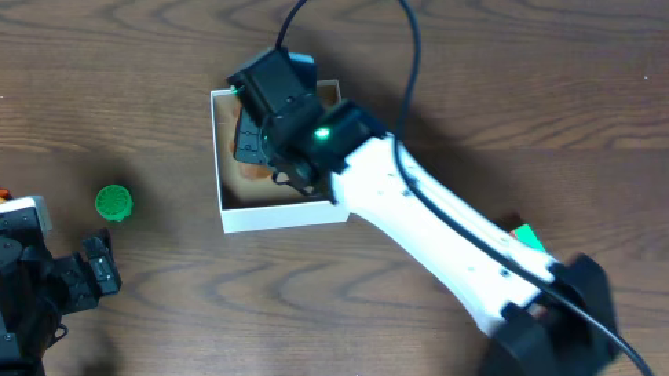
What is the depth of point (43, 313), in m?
0.576
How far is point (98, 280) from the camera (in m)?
0.650
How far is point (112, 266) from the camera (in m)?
0.645
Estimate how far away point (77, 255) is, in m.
0.618
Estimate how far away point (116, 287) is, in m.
0.654
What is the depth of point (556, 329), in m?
0.478
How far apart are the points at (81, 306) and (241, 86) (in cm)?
27.5
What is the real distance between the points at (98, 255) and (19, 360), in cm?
15.1
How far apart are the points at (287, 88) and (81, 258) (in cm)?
26.0
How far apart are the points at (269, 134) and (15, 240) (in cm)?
27.8
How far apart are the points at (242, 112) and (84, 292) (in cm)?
25.9
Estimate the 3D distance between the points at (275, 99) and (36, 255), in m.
0.288
